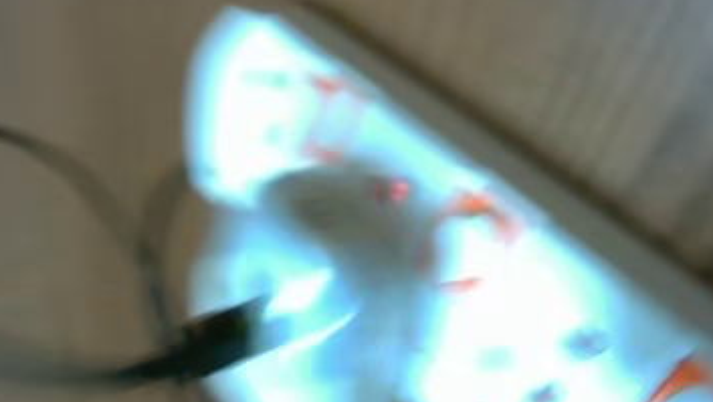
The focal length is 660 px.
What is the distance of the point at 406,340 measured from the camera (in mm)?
153

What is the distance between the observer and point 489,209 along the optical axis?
14.2 cm

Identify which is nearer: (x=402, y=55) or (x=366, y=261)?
(x=366, y=261)

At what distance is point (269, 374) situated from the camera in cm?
16.0

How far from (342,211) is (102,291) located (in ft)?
1.25

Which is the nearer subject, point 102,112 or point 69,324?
point 102,112

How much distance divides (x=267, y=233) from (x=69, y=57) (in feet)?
0.96

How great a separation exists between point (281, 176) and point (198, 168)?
0.482 ft

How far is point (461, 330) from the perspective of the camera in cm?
15.1

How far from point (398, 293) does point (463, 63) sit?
63 mm

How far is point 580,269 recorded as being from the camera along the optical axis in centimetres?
13.0

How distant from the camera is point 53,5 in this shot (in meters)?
0.38

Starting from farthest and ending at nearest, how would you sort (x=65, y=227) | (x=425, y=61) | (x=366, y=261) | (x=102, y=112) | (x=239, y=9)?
(x=65, y=227) → (x=102, y=112) → (x=239, y=9) → (x=425, y=61) → (x=366, y=261)

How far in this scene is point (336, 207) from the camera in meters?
0.15

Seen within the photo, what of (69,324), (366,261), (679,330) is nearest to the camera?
(679,330)

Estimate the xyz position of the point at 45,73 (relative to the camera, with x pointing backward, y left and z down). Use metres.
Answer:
(-0.429, 0.199, -0.081)

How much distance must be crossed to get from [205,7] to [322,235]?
149 millimetres

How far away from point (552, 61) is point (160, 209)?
24.8cm

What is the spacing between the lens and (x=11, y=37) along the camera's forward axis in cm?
42.0

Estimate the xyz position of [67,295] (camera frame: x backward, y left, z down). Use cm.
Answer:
(-56.3, 24.8, 8.2)

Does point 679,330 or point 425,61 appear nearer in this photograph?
point 679,330

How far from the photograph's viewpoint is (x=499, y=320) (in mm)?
141

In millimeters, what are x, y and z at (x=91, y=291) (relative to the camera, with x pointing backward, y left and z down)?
(-496, 201, 69)
